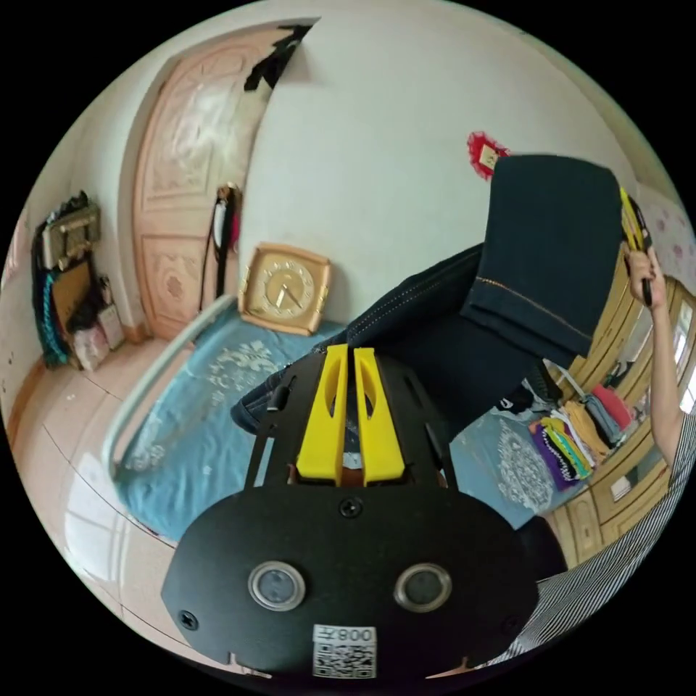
* **d(the surface at (281, 193), the surface at (323, 249)) (m):** 0.378
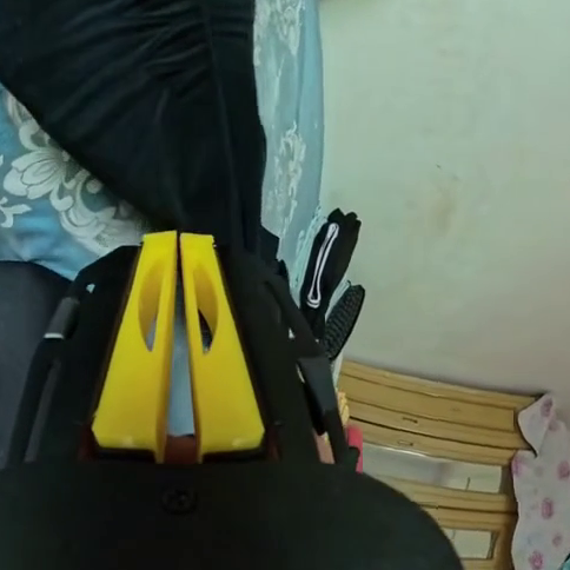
* **d(the surface at (350, 357), the surface at (324, 44)) (m):** 1.932
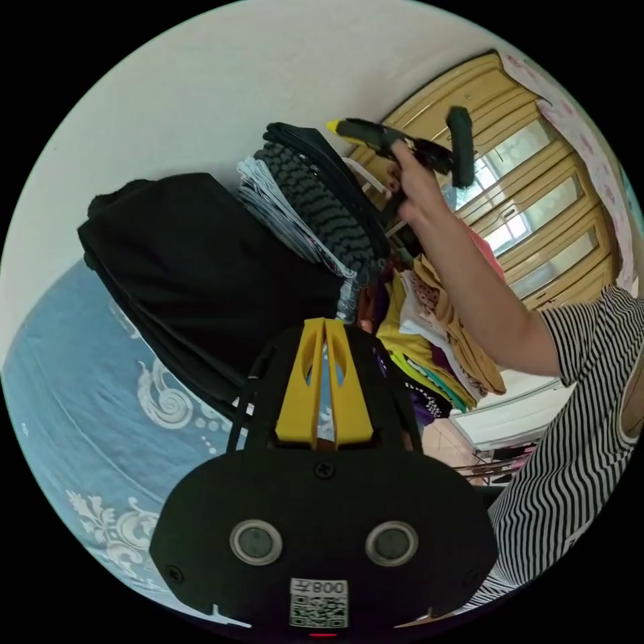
* **d(the surface at (422, 359), the surface at (447, 305)) (m):** 0.156
